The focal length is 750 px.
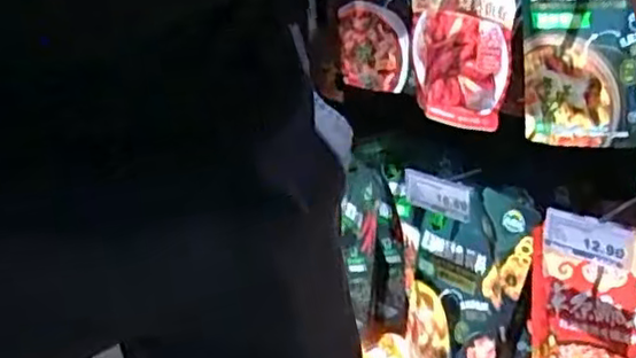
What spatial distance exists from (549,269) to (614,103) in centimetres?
20.9

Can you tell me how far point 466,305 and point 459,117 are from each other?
24.0cm

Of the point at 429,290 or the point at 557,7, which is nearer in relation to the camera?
the point at 557,7

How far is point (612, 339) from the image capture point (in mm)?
827

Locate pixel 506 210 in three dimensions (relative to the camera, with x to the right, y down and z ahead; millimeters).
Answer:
(245, 41, 950)

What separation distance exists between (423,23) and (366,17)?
5.36 inches

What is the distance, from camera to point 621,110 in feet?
2.619

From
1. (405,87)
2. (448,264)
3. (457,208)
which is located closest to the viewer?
(457,208)

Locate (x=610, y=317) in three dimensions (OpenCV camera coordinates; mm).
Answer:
(334, 158, 824)

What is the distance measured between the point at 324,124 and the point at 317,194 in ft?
0.239

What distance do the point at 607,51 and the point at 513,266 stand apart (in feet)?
0.987

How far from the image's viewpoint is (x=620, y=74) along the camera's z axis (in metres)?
0.802

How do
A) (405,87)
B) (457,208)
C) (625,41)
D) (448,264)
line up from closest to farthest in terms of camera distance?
(625,41), (457,208), (448,264), (405,87)

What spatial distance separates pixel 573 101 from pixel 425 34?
8.95 inches

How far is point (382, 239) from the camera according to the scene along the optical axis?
1088 mm

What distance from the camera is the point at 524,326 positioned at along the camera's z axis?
0.983 m

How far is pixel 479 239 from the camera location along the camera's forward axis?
3.027 ft

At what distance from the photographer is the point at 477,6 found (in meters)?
0.865

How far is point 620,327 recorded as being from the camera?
81.8 cm

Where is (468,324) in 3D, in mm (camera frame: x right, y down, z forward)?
(193, 185, 938)

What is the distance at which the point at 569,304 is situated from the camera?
851 millimetres

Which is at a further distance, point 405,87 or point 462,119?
point 405,87

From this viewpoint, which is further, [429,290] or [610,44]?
[429,290]
